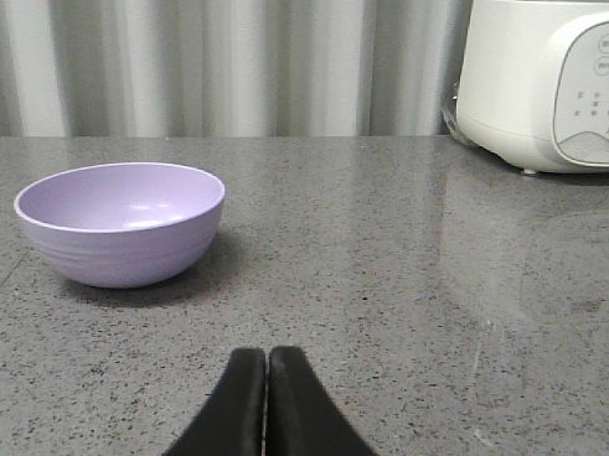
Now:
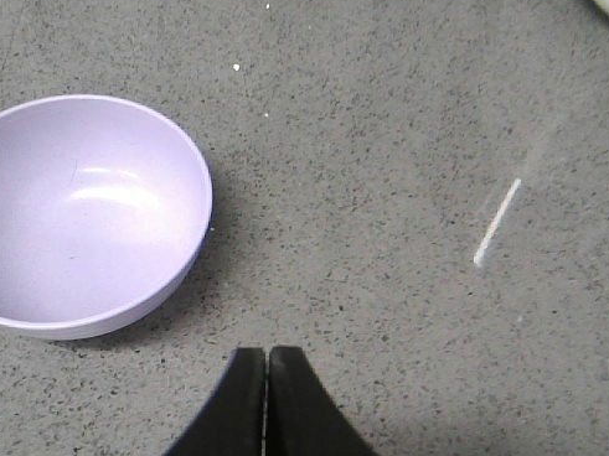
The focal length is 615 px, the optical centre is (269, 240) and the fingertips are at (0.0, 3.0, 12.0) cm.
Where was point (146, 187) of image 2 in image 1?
[175, 211]
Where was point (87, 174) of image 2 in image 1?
[133, 209]
